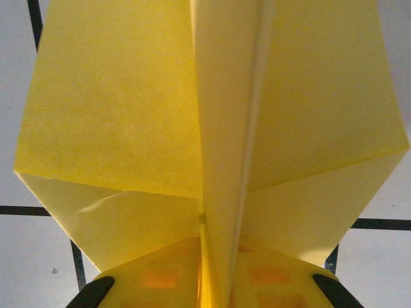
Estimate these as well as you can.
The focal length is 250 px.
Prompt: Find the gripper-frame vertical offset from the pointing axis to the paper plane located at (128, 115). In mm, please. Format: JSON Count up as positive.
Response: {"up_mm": 46}

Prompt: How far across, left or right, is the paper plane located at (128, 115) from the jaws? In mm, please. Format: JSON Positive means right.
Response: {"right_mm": -28}

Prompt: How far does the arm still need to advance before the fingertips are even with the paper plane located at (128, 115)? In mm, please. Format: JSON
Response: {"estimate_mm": 16}

